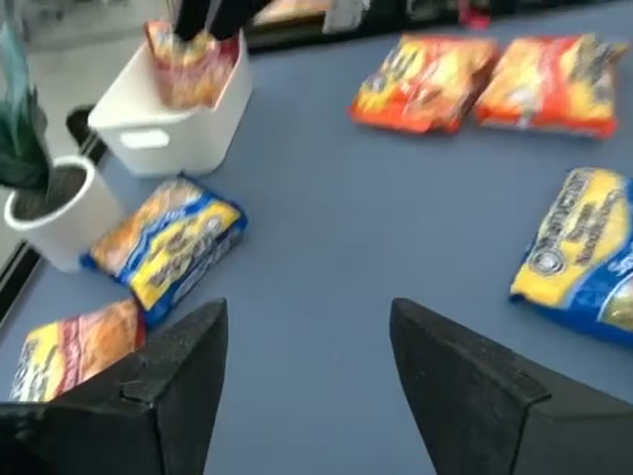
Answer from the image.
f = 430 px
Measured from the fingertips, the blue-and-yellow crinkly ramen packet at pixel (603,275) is 26 centimetres away.
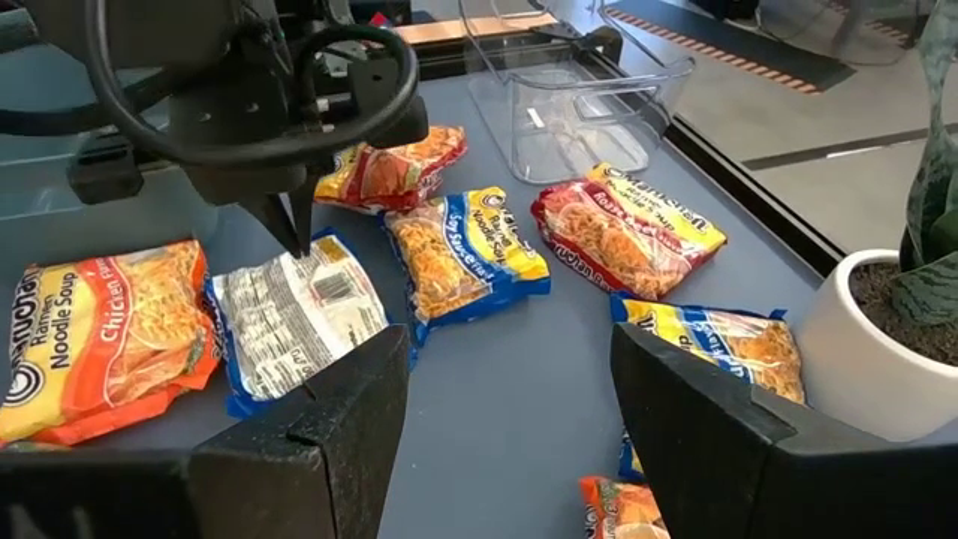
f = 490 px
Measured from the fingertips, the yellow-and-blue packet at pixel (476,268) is 24 centimetres away.
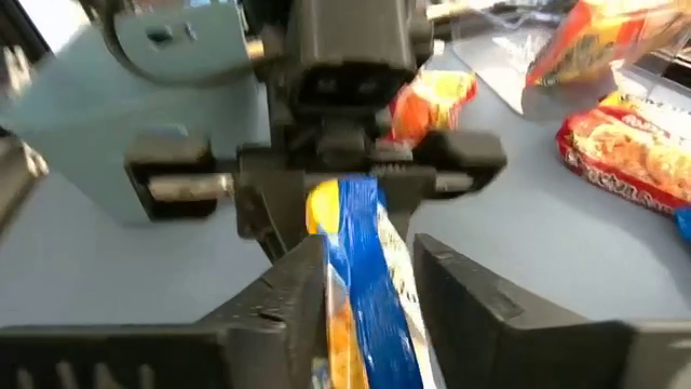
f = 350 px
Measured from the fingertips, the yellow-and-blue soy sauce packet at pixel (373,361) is 3 centimetres away.
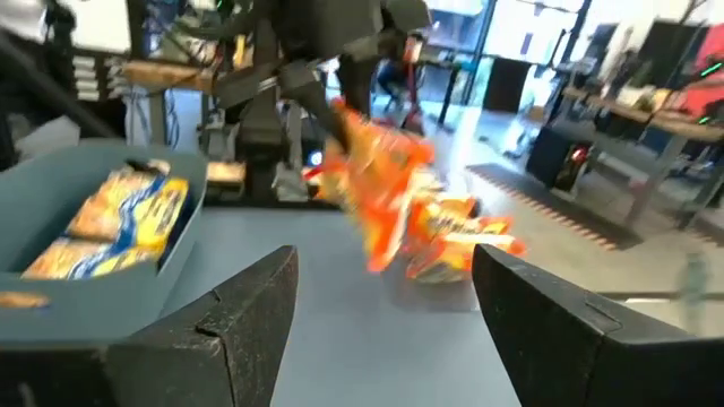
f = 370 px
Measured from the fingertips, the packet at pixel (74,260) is 39 centimetres away.
